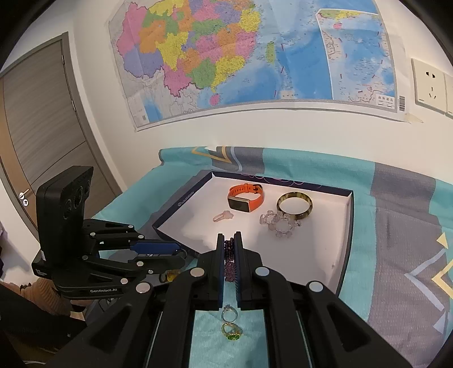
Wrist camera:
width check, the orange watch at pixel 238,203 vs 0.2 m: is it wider No
